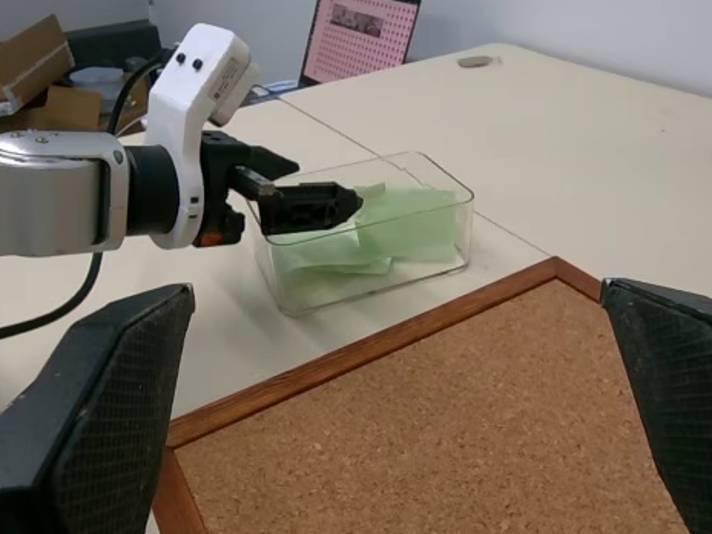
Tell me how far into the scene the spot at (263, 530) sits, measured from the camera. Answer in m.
I'd say 0.254 meters.

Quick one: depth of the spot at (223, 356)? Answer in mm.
Depth: 360 millimeters.

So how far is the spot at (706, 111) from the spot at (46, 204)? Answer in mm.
645 millimeters or so.

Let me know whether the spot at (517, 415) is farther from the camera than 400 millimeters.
no

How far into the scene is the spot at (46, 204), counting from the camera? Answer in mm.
The camera is 260 millimeters from the spot at (46, 204).

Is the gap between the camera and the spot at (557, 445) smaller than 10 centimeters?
no

